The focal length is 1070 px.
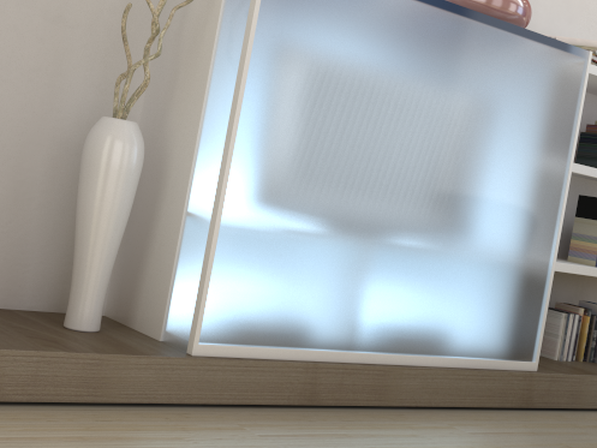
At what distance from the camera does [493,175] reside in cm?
421

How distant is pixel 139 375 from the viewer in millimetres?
3431

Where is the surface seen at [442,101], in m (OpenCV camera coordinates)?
(0.55, -0.47, 4.02)

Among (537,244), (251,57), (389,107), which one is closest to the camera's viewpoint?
(251,57)

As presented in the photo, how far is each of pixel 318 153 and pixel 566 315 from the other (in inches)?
73.7

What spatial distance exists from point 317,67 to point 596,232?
206 centimetres

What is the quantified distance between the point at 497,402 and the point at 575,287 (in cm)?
146

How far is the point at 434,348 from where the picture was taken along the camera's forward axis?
4.15 meters

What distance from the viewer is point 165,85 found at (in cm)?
396

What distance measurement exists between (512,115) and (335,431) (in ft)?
4.96

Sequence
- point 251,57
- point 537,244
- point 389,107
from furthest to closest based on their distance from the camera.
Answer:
1. point 537,244
2. point 389,107
3. point 251,57

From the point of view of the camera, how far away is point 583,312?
5.09m

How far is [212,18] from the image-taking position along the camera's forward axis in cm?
374

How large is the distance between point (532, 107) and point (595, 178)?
120 centimetres

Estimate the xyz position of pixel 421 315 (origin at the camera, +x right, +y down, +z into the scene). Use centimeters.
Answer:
(47, 35, 409)

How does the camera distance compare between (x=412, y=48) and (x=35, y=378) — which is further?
(x=412, y=48)

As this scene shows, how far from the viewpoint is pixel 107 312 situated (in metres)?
4.10

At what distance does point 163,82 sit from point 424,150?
3.26 ft

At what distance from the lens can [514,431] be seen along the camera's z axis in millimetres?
3976

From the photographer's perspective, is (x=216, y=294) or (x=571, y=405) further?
(x=571, y=405)

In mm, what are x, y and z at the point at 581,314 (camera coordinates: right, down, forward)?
(1376, 441, 5084)

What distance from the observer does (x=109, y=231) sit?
144 inches

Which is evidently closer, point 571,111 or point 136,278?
point 136,278
